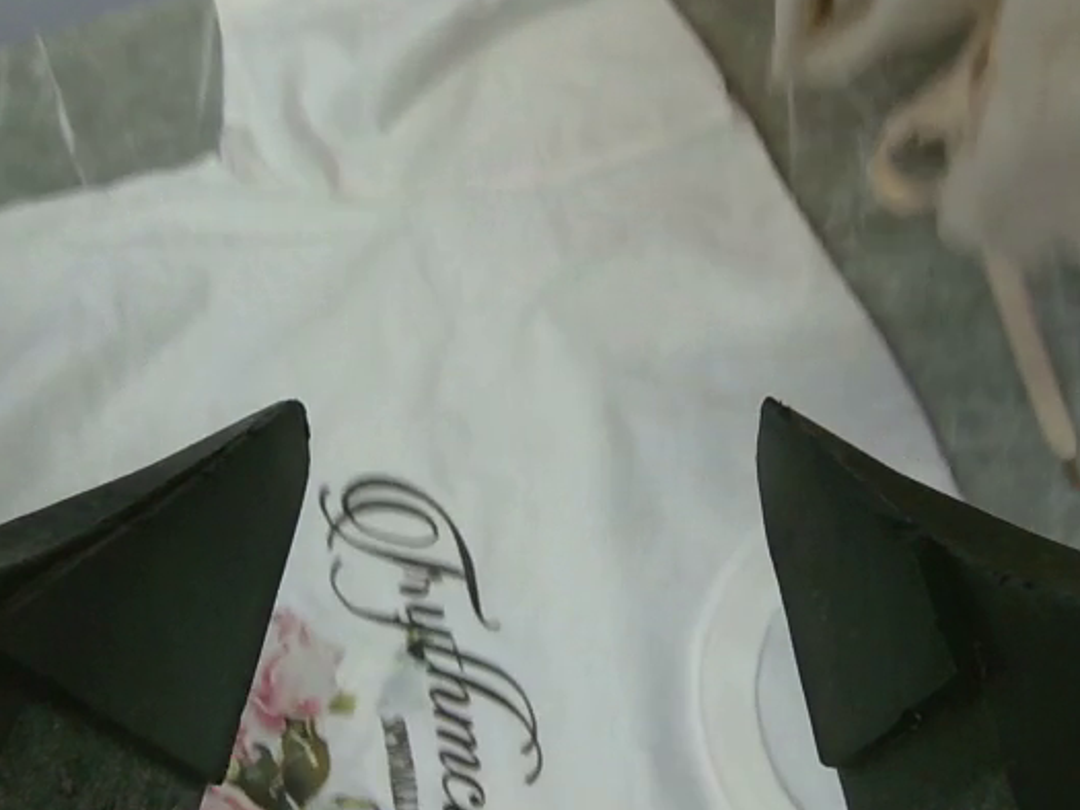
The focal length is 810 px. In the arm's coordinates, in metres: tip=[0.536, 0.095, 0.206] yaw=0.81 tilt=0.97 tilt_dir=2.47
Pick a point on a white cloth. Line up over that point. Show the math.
White cloth: at (492, 229)
Spot straight below the gripper: (612, 408)
Error right in the picture ~ -0.051 m
Error up in the picture ~ 0.075 m
Picture right, in the arm's axes = (cos(yaw), sin(yaw)) = (cos(0.81), sin(0.81)) = (0.689, 0.724)
Picture up, in the arm's axes = (-sin(yaw), cos(yaw)) = (-0.724, 0.689)
Move = error right * picture right + error up * picture up = -0.051 * (0.689, 0.724) + 0.075 * (-0.724, 0.689) = (-0.089, 0.015) m
New position = tip + move = (0.536, 0.095) + (-0.089, 0.015) = (0.447, 0.110) m
Distance to move = sqrt((-0.089)**2 + 0.015**2) = 0.090 m
Already lined up (within 0.02 m)? 0.090 >= 0.02, so no
